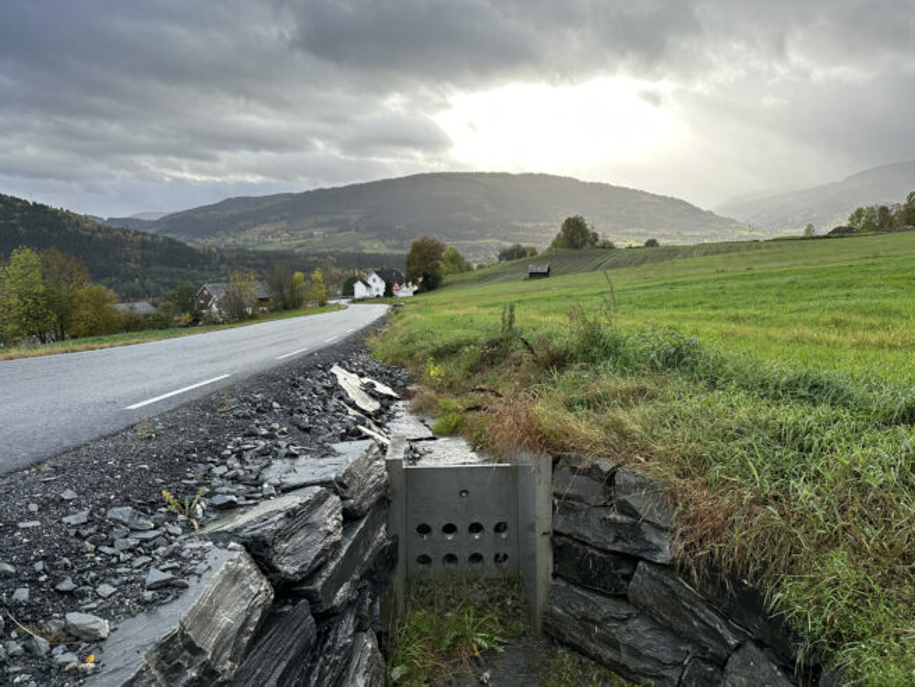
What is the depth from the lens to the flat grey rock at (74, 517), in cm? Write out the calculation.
Opposite edges: (62, 521), (89, 511)
True size across the line of sight ≈ 20.7 cm
Size in the image = sqrt((89 - 62)^2 + (521 - 511)^2) = 29 px
Focal length ≈ 500 px
Depth = focal length * true size / size in the image = 500 * 20.7 / 29 = 356.9 cm
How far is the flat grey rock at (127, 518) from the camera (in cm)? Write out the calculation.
Opposite edges: (109, 508), (153, 528)
True size across the line of sight ≈ 35.8 cm
Size in the image = sqrt((153 - 109)^2 + (528 - 508)^2) = 48 px
Depth = focal length * true size / size in the image = 500 * 35.8 / 48 = 372.9 cm
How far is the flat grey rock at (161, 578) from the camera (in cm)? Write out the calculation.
Opposite edges: (145, 578), (175, 578)
True size across the line of sight ≈ 18.6 cm
Size in the image = 175 - 145 = 30 px
Depth = focal length * true size / size in the image = 500 * 18.6 / 30 = 310.0 cm
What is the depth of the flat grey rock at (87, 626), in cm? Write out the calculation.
Opposite edges: (64, 624), (110, 630)
True size across the line of sight ≈ 24.7 cm
Size in the image = sqrt((110 - 64)^2 + (630 - 624)^2) = 46 px
Depth = focal length * true size / size in the image = 500 * 24.7 / 46 = 268.5 cm
